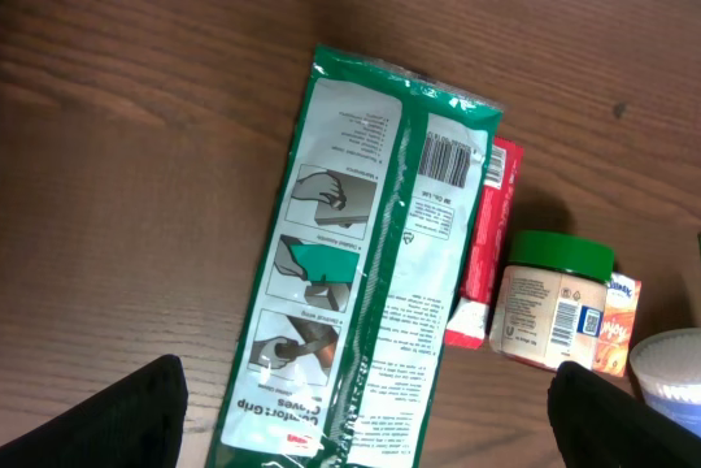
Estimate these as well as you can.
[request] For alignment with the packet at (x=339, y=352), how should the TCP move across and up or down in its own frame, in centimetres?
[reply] The gripper should go 2.1 cm left and 11.1 cm down.
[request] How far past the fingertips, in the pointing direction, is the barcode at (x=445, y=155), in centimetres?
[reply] About 21.4 cm along the axis.
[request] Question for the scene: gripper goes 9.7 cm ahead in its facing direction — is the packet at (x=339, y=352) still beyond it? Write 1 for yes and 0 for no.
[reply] 1
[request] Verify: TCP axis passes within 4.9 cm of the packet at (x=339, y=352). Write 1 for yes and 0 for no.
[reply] 0
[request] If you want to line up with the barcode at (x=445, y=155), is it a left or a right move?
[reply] Right, I think.
